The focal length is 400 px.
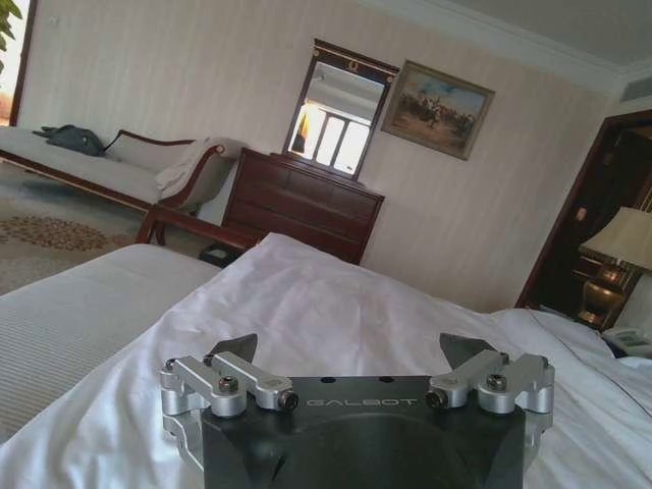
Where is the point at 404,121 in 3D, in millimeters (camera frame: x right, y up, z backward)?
(663, 1118, -3481)

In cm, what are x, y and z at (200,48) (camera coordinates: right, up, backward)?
(-110.1, 173.3, -341.6)

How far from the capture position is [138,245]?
159.4cm

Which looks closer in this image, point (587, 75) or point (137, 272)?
point (137, 272)

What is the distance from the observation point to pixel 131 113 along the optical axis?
3.532 meters

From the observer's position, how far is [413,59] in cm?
338.6

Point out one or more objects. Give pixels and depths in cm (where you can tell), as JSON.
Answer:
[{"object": "dresser", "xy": [301, 205], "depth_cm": 319.5}, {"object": "mirror", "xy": [340, 112]}]

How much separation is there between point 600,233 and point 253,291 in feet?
7.422

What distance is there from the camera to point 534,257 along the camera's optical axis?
3685mm

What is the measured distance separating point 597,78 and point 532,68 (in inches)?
22.11

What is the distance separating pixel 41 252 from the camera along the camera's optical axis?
2214 millimetres

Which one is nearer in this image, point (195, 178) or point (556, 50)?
point (195, 178)

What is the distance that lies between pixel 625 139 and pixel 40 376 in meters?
4.088

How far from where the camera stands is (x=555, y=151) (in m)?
3.503

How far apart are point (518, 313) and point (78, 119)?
3829 mm

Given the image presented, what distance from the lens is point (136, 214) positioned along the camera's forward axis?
341.8cm

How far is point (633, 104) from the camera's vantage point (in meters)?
3.131

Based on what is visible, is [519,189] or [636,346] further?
[519,189]
